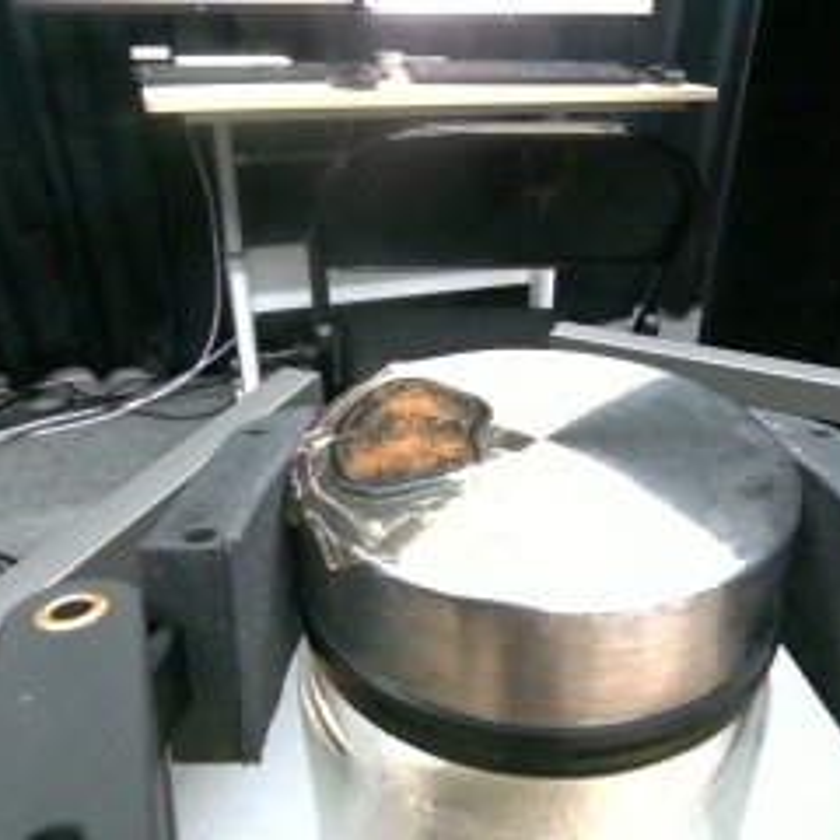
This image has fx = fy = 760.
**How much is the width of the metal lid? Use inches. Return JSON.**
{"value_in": 1.9}

